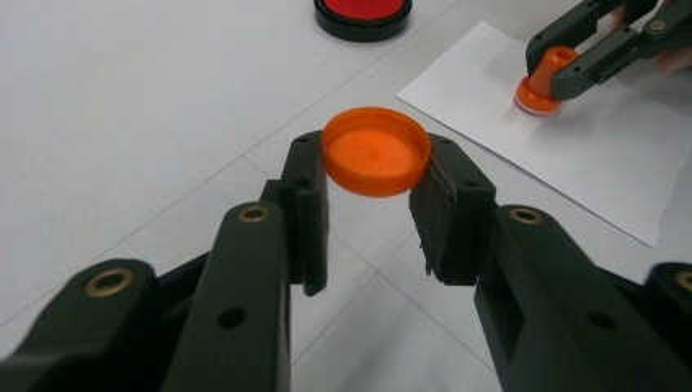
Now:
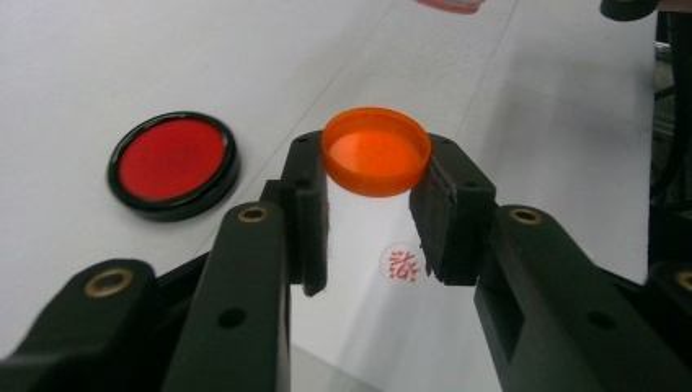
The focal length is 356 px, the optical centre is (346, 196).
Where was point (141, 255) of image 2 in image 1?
[332, 55]
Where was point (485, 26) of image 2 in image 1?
out of view
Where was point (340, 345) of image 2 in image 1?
[480, 134]
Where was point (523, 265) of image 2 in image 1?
on the gripper
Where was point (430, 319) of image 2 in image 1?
[552, 136]
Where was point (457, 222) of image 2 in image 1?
on the gripper
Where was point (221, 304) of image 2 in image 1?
on the gripper
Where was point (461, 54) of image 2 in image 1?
out of view
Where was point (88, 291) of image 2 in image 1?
on the gripper
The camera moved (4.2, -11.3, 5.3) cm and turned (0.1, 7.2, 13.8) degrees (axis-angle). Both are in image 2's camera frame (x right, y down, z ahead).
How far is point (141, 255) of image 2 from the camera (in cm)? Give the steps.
In image 1: (332, 55)
Lens distortion: small
Corrected for the turn = (332, 55) rotated by (-0.1, -7.2, -13.8) degrees = (253, 66)
Shift in y = 66 - 255 = -189 px
Pixels from centre = 66 - 196 = -130 px
Depth = (focal length * move down - pixels from centre * move ahead) / shift = (356 * (-11.3) - (-130) * 5.3) / (-189) = (-4022.8 - (-689)) / (-189) = -3333.8 / (-189) = 17.6 cm
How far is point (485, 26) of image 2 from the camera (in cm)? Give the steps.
In image 1: out of view, so can't triangulate
Estimated depth: about 28.3 cm
